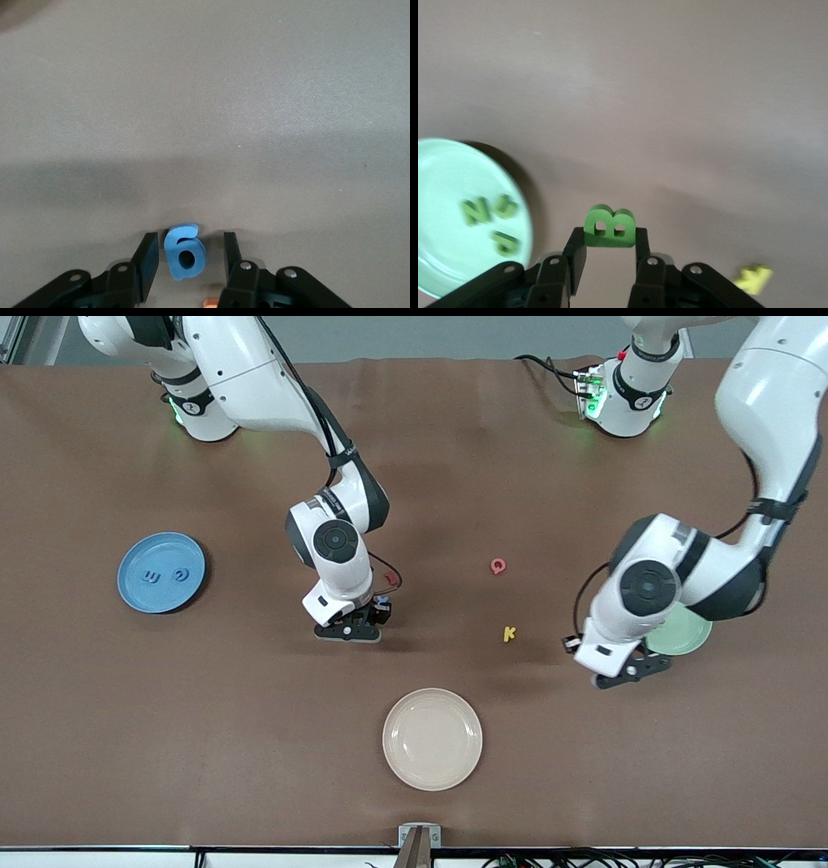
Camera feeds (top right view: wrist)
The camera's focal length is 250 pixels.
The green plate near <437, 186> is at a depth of 300 millimetres.
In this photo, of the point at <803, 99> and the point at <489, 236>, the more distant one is the point at <489, 236>.
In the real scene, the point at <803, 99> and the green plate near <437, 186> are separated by 412 millimetres, point to point.
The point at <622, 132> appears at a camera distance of 260 millimetres.
